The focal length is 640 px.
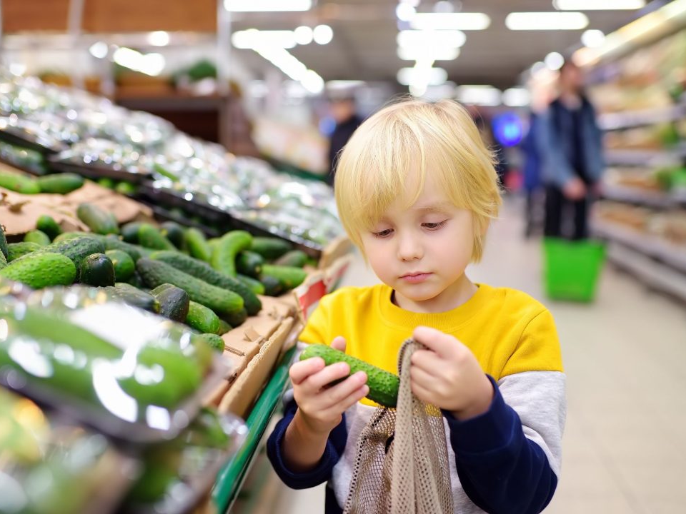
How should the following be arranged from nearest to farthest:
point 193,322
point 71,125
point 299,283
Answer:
point 193,322 → point 299,283 → point 71,125

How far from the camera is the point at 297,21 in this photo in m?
5.83

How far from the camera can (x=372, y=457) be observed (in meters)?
1.05

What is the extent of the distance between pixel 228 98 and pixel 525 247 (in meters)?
5.64

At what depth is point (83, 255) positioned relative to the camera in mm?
1315

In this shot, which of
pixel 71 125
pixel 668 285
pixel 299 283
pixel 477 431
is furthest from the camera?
pixel 668 285

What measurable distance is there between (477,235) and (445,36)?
13.5 meters

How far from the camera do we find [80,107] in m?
3.31

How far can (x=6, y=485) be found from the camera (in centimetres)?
49

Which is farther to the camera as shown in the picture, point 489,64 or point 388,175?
point 489,64

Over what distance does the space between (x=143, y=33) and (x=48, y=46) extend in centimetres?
98

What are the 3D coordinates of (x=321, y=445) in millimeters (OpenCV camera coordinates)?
(-36, 309, 1054)

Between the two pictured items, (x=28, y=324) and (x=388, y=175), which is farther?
(x=388, y=175)

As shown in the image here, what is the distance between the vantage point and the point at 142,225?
2012 mm

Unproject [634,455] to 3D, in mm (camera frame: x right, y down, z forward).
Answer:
(1215, 829, 2758)

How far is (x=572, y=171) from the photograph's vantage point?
588 centimetres

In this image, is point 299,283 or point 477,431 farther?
point 299,283

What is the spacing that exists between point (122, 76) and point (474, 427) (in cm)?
557

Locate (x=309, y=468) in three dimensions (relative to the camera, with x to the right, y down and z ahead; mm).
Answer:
(-59, 364, 1105)

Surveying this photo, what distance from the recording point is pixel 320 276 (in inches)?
81.1

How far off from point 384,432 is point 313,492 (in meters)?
1.53

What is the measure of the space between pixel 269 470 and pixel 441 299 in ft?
5.58

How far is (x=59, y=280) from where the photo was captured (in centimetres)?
114
